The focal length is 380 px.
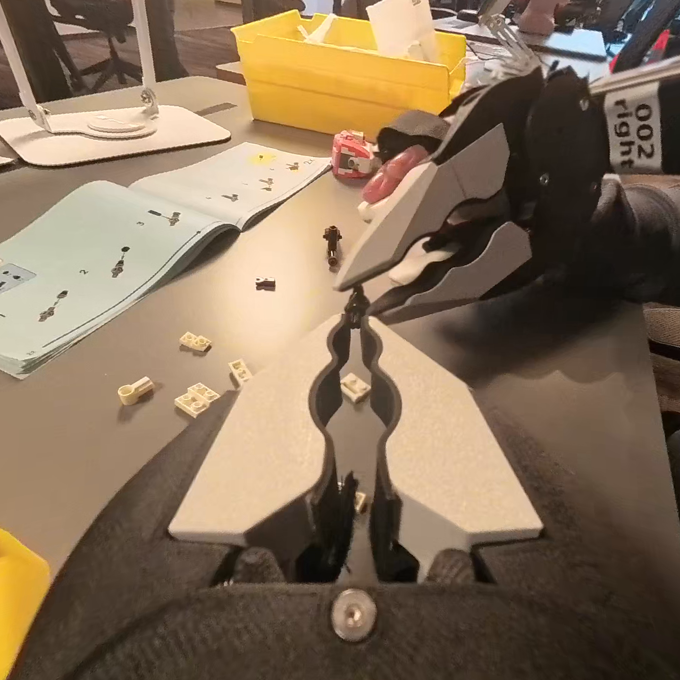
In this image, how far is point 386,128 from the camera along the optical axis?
0.206 meters

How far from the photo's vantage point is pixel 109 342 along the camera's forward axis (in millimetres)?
233

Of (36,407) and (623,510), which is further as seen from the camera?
(36,407)

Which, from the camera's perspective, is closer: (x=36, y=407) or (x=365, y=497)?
(x=365, y=497)

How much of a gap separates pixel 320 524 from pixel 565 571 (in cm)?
4.2

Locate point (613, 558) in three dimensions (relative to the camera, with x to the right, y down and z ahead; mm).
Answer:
(44, 35, 57)

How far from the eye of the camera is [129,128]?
18.54 inches

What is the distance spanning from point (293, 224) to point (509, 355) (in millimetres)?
222

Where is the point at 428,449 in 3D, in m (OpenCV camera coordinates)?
(0.019, 0.023, 0.078)

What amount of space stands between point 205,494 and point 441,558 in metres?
0.043

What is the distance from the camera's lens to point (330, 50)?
18.93 inches

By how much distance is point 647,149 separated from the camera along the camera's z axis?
17.2 centimetres

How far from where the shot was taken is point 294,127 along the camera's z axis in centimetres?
57.0

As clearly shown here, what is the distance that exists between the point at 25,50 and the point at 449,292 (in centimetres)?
316.7

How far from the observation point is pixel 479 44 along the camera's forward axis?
138.7cm

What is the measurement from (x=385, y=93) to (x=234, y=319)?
40.1 centimetres

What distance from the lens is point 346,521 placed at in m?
0.161

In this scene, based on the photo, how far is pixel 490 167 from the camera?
16.9cm

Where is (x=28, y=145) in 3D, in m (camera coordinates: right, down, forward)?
(-0.327, -0.204, 0.431)

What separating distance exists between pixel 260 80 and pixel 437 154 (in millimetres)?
488
